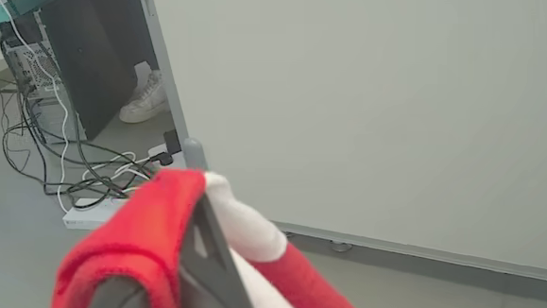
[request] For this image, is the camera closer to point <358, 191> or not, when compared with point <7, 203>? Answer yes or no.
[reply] Yes
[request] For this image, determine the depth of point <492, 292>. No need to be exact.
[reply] About 0.81 meters.
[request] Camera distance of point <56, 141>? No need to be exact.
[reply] Depth: 1.41 meters.
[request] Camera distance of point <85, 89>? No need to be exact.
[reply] Roughly 1.44 meters from the viewpoint.
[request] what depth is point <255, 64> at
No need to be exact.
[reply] Looks like 0.70 meters.
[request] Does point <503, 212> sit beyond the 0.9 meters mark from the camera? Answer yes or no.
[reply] No
